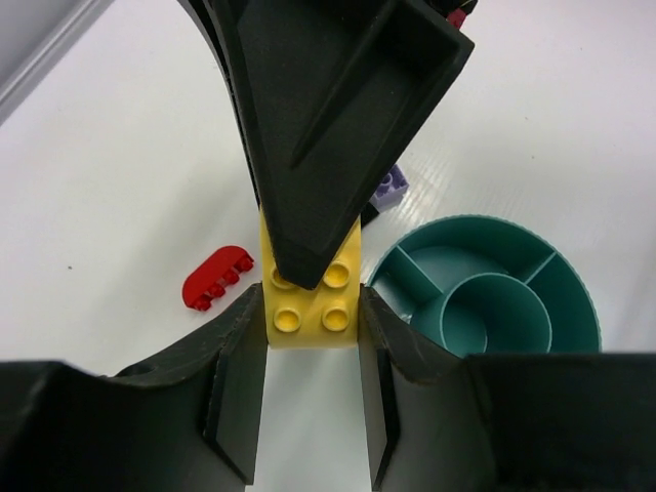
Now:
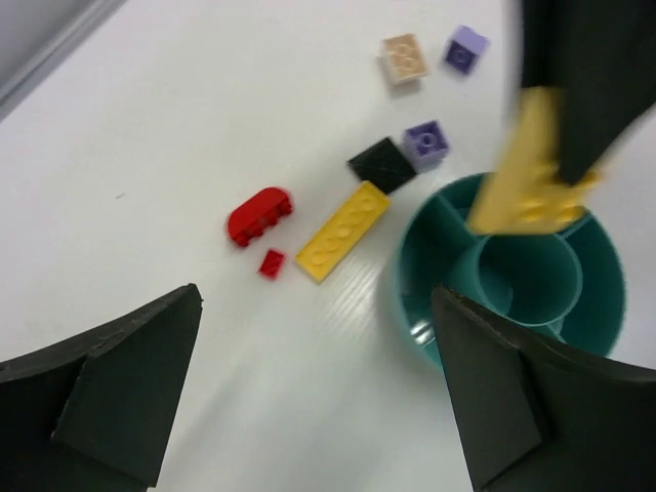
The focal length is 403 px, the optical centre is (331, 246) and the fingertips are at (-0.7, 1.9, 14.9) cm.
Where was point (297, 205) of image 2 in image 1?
[256, 259]
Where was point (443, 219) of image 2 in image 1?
[406, 270]
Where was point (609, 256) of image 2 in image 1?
[579, 293]
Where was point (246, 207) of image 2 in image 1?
[203, 270]
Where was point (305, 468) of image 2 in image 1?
out of view
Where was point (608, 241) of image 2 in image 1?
[576, 278]
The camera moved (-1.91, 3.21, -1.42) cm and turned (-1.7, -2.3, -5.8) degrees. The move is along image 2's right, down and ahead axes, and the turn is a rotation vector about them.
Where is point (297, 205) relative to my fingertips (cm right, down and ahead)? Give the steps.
Same point in image 1: (256, 259)
Lens distortion: small
Without the rotation = (256, 259) rotated by (1.7, 2.3, 5.8) degrees = (272, 240)
Disparity in y = 240 - 205 = 35 px
Pixels from centre = 240 - 246 = -6 px
Depth = (focal length × move down - pixels from centre × move ahead) / disparity = (403 × 3.21 - (-6) × (-1.42)) / 35 = (1293.63 - 8.52) / 35 = 1285.11 / 35 = 36.7 cm
Right of the camera = (x - centre x) × depth / focal length = (297 - 331) × 36.7 / 403 = -3.1 cm
Down from the camera = (y - centre y) × depth / focal length = (205 - 246) × 36.7 / 403 = -3.7 cm
From the fingertips = (right, down, depth) - fingertips = (-3.1, -3.7, 36.7) - (-0.7, 1.9, 14.9) = (-2.4, -5.6, 21.8) cm
Is that point where the fingertips would close? no
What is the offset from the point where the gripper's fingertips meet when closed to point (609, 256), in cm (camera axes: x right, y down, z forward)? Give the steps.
Same point in image 1: (579, 293)
Lens distortion: small
Without the rotation = (579, 293) rotated by (1.7, 2.3, 5.8) degrees = (595, 308)
Disparity in y = 308 - 256 = 52 px
Pixels from centre = 308 - 246 = 62 px
Depth = (focal length × move down - pixels from centre × move ahead) / disparity = (403 × 3.21 - 62 × (-1.42)) / 52 = (1293.63 - (-88.04)) / 52 = 1381.67 / 52 = 26.6 cm
Right of the camera ≈ 18.6 cm
Down from the camera ≈ 0.7 cm
From the fingertips = (right, down, depth) - fingertips = (18.6, 0.7, 26.6) - (-0.7, 1.9, 14.9) = (19.3, -1.2, 11.7) cm
Is that point where the fingertips would close? no
